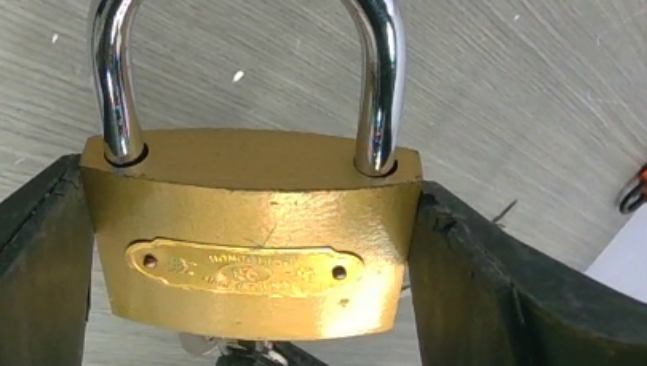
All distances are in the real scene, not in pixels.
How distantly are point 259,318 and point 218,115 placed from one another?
5.98 inches

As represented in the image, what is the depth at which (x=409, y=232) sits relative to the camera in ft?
0.481

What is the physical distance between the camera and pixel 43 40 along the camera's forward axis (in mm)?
223

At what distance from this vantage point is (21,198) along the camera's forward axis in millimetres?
120

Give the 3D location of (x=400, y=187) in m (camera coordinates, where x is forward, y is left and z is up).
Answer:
(0.139, -0.015, -0.001)

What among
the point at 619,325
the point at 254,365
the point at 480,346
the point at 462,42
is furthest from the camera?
the point at 462,42

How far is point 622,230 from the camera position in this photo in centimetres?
71.0

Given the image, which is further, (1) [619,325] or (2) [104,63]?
(2) [104,63]

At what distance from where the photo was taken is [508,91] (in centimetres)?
41.7

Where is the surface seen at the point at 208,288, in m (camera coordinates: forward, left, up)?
(0.148, 0.025, -0.022)

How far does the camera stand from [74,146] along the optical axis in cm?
25.6

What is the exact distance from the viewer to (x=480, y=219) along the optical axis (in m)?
0.123

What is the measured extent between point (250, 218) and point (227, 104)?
16.2cm

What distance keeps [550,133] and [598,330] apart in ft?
1.406

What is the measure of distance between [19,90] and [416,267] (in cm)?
15.8

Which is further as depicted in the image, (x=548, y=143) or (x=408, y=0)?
(x=548, y=143)

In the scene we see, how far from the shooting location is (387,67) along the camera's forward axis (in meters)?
0.128

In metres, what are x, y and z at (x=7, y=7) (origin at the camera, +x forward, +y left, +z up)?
(0.208, 0.101, 0.056)

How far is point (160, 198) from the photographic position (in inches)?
5.26

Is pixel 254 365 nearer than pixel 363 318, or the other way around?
pixel 363 318

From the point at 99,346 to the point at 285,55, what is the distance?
0.166 m

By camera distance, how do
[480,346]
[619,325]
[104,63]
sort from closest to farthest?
[619,325] < [480,346] < [104,63]
